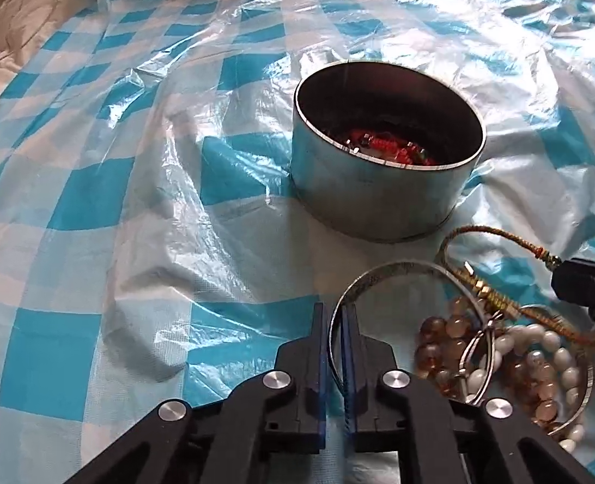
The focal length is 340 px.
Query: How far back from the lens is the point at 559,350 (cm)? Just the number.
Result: 10.5
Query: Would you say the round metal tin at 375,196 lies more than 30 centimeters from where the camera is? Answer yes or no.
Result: No
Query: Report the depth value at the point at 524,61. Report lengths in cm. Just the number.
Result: 23.1
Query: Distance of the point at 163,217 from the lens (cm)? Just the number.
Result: 16.2
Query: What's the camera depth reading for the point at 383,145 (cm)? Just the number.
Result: 17.3
